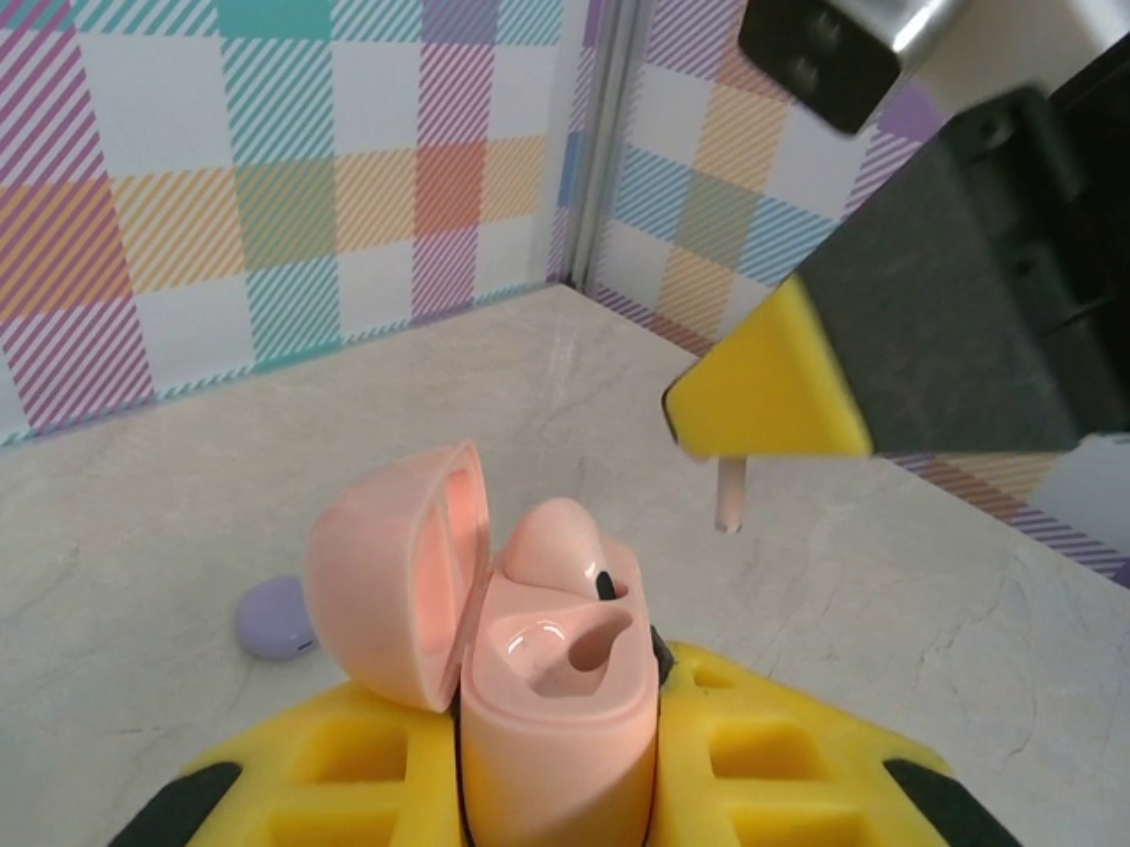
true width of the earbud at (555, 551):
12 mm
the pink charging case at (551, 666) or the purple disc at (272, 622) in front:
The pink charging case
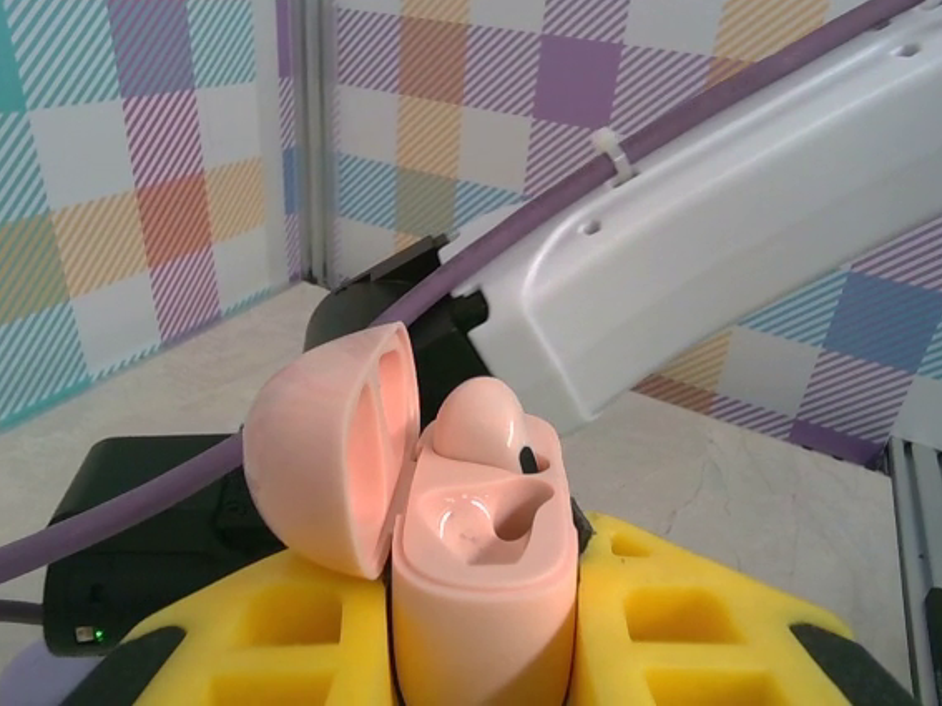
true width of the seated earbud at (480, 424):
12 mm
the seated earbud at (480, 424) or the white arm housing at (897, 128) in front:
The seated earbud
